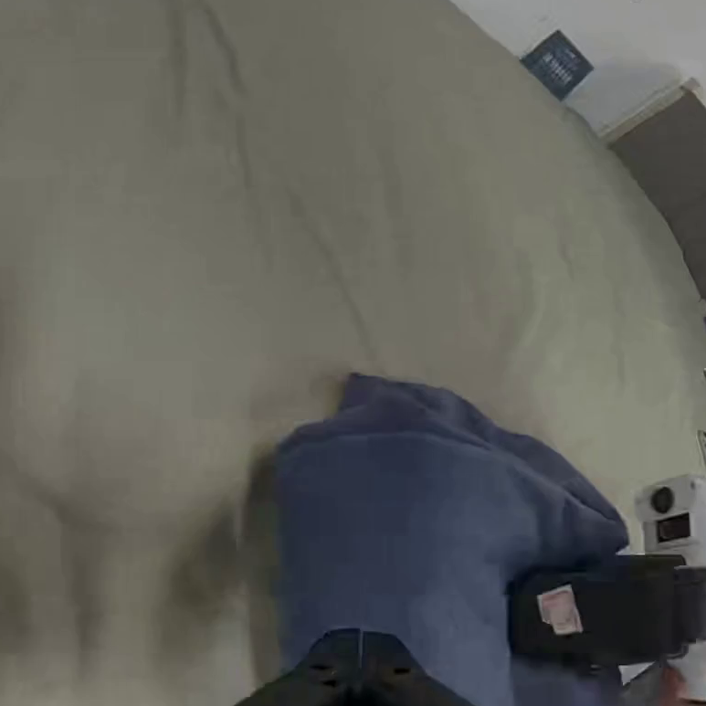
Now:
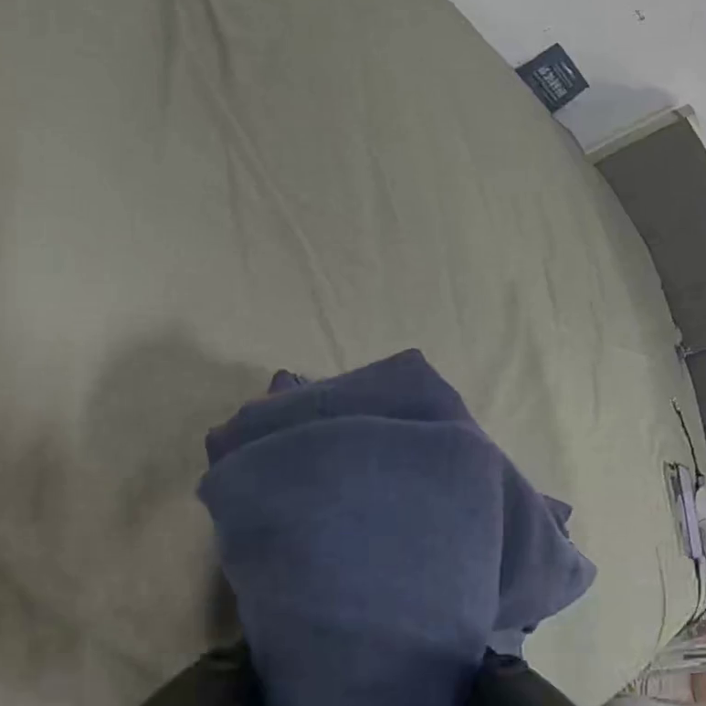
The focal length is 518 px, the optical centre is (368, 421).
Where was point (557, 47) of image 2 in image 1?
[558, 34]
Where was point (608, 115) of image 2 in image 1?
[617, 96]
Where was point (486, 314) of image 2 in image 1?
[505, 295]
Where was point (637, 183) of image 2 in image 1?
[652, 159]
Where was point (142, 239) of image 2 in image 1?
[175, 243]
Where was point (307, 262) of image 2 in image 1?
[328, 255]
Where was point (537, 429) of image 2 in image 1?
[564, 403]
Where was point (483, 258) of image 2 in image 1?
[498, 243]
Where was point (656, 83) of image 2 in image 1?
[660, 59]
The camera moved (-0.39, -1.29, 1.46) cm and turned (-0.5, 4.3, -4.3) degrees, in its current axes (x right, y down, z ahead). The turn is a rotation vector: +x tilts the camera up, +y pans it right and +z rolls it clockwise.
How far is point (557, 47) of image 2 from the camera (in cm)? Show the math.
Same point in image 1: (558, 34)
Lens distortion: too large to triangulate
Depth: about 96.8 cm
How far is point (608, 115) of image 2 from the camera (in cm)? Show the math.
Same point in image 1: (617, 96)
Lens distortion: too large to triangulate
Depth: about 116.4 cm
